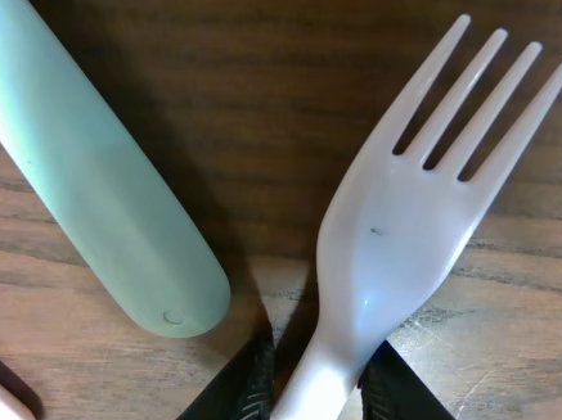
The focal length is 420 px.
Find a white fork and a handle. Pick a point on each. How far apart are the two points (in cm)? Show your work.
White fork: pixel (404, 215), depth ~ 7.6 cm
Handle: pixel (84, 165), depth ~ 6.9 cm
Difference in the image plane ~ 5.5 cm
Depth difference = 7.6 - 6.9 = 0.7 cm
Distance = sqrt(difference in the image plane**2 + depth difference**2) = sqrt(5.5**2 + 0.7**2) = 5.5 cm
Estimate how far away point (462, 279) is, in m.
0.087
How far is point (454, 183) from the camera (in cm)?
7.5
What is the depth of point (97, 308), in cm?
9.0
